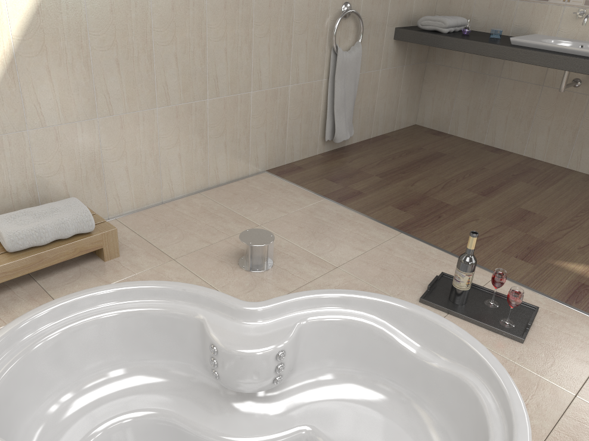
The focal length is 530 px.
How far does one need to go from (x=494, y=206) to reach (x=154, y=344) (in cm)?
198

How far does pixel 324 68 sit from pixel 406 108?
1108mm

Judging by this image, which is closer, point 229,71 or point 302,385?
point 302,385

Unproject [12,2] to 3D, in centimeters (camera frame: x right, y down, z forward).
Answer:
(-103, -80, 193)

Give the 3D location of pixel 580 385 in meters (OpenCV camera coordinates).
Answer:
(0.94, 0.54, 1.75)

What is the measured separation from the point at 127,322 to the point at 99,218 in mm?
503

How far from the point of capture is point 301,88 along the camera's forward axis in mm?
3208

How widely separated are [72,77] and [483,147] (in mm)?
2897

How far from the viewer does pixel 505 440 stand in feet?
5.19

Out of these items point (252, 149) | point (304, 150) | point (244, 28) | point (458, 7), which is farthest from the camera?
point (458, 7)

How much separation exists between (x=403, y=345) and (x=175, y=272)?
96 cm

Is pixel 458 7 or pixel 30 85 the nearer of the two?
pixel 30 85

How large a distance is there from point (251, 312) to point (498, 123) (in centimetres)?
272

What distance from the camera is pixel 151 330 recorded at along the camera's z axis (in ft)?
6.83

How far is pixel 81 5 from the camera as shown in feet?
6.92

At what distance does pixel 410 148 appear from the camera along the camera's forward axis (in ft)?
12.4

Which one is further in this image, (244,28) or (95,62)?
(244,28)

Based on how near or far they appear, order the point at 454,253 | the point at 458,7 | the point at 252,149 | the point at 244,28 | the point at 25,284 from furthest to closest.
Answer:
1. the point at 458,7
2. the point at 252,149
3. the point at 244,28
4. the point at 454,253
5. the point at 25,284

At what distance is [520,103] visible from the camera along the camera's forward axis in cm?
371

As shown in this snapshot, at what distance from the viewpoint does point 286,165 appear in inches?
132

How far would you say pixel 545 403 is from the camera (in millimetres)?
1664

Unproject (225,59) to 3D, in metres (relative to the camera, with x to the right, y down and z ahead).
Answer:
(-0.35, -0.83, 2.72)

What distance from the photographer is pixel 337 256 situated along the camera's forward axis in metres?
2.38
